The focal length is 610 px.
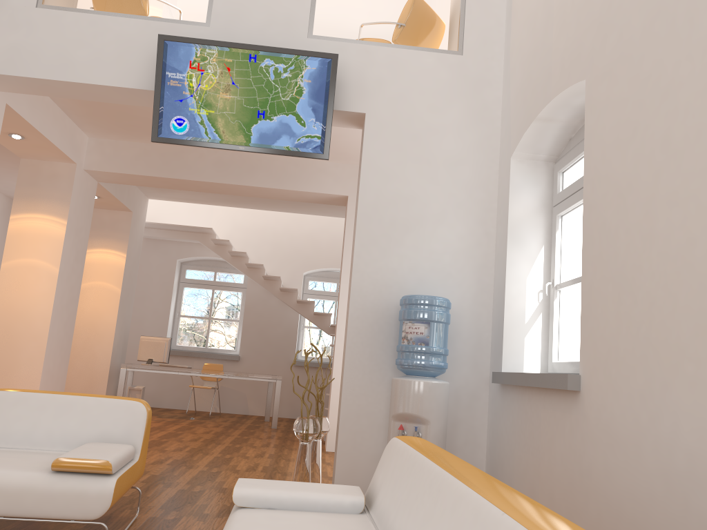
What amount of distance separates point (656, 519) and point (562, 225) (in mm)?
2528

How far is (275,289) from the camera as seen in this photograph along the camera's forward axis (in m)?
10.4

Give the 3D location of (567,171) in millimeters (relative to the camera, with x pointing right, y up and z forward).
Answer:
(1582, 693, 4534)

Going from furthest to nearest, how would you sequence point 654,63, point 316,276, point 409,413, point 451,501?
point 316,276, point 409,413, point 654,63, point 451,501

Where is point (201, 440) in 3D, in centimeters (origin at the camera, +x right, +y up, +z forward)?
(-172, -198, 691)

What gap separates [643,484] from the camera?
244 centimetres

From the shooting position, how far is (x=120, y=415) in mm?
3416

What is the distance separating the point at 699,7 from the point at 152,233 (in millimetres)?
9401

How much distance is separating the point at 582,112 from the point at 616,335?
6.14 feet

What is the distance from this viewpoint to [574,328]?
4498mm

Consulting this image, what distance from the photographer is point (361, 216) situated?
484 centimetres

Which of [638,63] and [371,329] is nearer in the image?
[638,63]

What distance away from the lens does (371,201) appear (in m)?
4.87

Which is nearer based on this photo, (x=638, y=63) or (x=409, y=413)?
(x=638, y=63)

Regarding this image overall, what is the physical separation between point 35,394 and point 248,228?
799 centimetres

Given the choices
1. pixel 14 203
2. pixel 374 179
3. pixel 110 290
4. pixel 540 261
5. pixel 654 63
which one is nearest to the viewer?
pixel 654 63

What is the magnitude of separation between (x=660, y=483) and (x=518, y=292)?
2.27 metres

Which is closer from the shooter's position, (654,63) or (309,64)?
(654,63)

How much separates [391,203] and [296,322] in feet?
21.3

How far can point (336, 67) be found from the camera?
15.6ft

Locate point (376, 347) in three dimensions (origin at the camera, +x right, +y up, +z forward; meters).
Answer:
(0.18, -0.63, 4.68)

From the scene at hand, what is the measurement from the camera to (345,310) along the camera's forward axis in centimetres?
717

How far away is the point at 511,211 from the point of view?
461 cm
